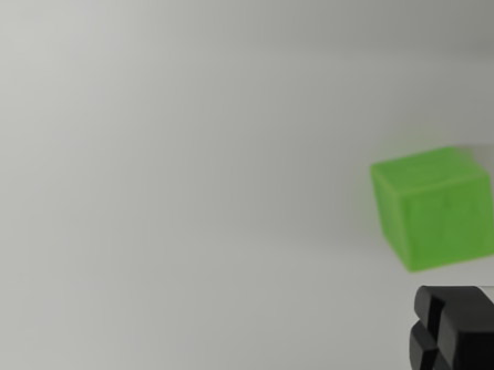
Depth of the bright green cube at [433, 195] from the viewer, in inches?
12.5 inches
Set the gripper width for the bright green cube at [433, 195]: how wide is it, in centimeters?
7.0 centimeters
